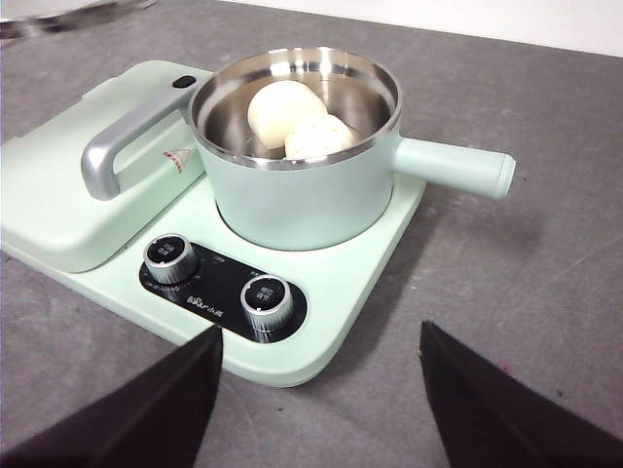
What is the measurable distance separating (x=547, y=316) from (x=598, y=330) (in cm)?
3.6

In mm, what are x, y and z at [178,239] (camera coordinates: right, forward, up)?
(-102, 320, -5)

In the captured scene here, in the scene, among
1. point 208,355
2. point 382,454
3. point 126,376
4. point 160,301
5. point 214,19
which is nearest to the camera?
point 208,355

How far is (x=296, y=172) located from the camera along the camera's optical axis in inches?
10.88

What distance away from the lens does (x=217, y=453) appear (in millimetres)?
291

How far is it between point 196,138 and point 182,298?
0.111 metres

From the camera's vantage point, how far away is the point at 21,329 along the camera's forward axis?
0.365 metres

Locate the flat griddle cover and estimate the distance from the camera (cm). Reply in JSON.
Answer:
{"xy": [58, 195], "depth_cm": 34.3}

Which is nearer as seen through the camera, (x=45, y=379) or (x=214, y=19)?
(x=45, y=379)

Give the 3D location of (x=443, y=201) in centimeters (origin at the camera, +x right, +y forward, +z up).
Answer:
(12.4, 43.9, 3.1)

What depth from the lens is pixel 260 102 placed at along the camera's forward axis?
35.3 centimetres

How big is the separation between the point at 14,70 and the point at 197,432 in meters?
0.814

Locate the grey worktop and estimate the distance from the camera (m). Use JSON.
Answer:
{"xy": [526, 322], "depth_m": 0.342}

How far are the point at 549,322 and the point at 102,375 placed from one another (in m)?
0.343

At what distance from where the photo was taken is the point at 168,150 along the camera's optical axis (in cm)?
37.2

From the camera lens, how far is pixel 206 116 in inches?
13.41

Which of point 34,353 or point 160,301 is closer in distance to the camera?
point 160,301

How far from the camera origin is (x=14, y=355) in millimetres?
348

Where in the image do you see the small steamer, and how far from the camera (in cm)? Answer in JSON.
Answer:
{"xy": [302, 185], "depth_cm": 28.5}

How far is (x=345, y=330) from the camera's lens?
0.959ft
